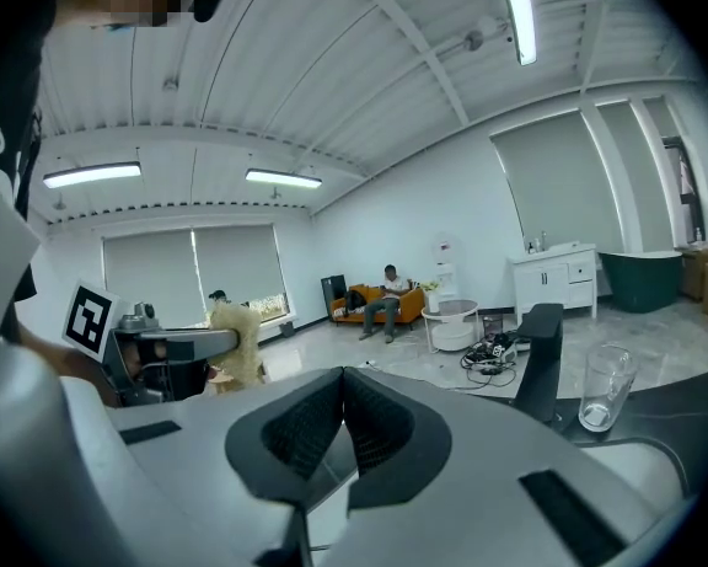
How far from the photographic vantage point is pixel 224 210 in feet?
9.737

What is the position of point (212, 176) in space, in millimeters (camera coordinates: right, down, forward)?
(-2063, -1566, 2068)

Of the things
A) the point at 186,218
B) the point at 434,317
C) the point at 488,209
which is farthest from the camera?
the point at 186,218

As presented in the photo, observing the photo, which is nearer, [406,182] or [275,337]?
[406,182]

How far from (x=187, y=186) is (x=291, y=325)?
3.113 metres

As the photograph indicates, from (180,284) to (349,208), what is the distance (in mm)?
3537

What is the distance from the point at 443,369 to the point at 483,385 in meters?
0.404

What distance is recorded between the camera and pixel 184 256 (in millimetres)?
2619

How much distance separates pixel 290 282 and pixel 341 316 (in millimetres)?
1424

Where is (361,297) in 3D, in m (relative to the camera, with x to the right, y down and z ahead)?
(0.143, 0.242, 3.309)

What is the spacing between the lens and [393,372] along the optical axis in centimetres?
167.3

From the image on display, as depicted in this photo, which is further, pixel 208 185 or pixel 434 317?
pixel 208 185

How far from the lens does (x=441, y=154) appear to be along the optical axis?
231.3cm

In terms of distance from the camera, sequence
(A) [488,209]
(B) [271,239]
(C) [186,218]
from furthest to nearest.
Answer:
(B) [271,239]
(C) [186,218]
(A) [488,209]

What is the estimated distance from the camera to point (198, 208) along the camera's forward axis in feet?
8.590

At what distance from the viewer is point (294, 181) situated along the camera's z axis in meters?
2.387

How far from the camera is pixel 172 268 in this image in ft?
8.048

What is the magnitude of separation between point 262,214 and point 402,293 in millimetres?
3213

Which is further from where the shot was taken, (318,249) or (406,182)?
(318,249)

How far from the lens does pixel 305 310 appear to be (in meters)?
4.070

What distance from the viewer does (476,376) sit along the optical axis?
1.257 metres

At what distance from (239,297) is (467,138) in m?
4.694

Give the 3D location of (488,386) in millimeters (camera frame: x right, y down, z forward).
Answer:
(994, 760, 1107)
